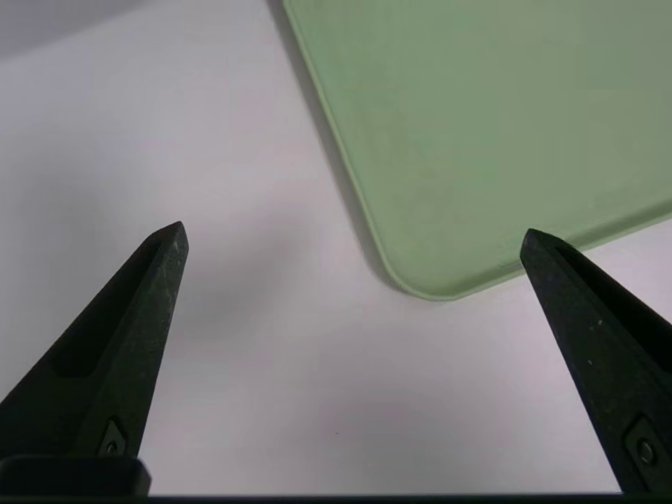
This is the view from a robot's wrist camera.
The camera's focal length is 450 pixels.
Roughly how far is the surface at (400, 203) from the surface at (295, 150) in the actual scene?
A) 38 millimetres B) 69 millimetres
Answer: B)
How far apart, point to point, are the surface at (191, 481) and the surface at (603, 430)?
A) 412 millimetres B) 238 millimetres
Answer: B)
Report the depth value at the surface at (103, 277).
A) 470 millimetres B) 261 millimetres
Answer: B)
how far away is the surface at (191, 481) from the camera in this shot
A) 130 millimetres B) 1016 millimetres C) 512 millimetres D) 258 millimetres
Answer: D)
